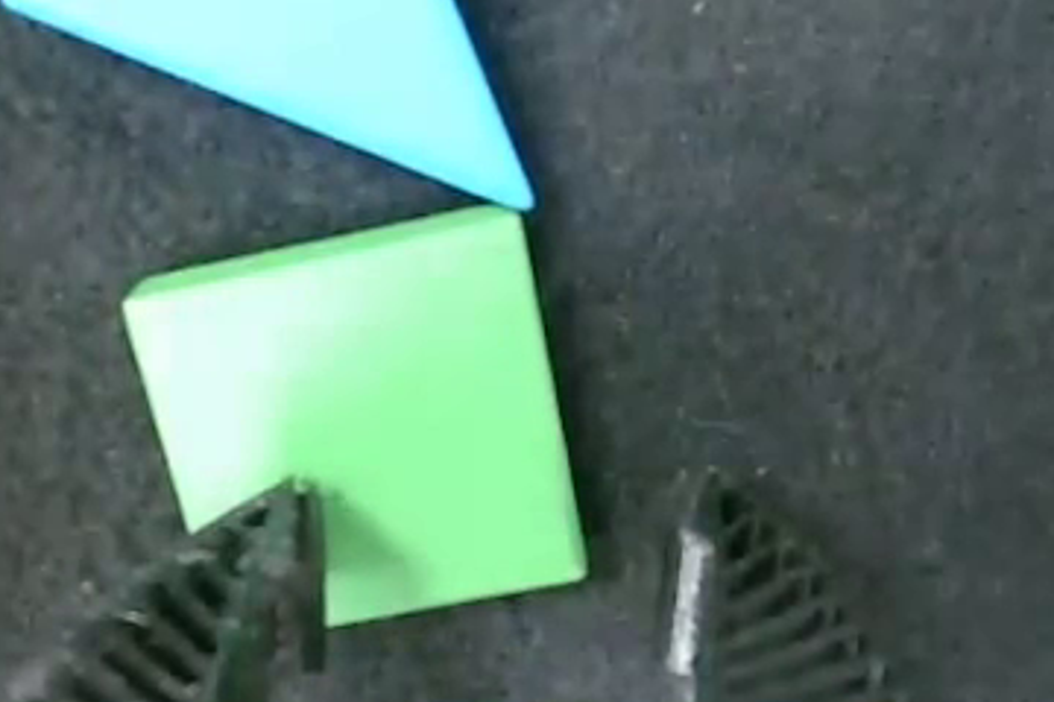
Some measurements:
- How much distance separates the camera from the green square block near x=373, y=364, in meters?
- 0.117 meters
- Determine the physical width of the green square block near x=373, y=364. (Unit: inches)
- 1.4 inches
